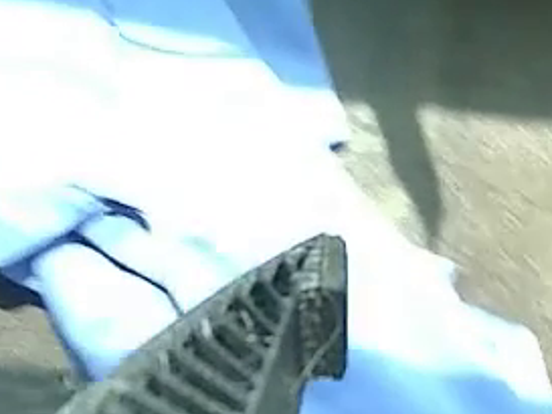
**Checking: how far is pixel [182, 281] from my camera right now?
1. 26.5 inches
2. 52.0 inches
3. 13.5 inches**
3

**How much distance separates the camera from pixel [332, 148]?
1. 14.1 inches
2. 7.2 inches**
1

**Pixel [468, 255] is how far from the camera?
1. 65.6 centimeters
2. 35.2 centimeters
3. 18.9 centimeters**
2

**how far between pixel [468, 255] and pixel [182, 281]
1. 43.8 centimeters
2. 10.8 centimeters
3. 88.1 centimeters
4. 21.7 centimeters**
2

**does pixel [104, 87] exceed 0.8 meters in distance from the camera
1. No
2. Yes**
1

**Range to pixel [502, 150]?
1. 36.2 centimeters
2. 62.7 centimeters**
1

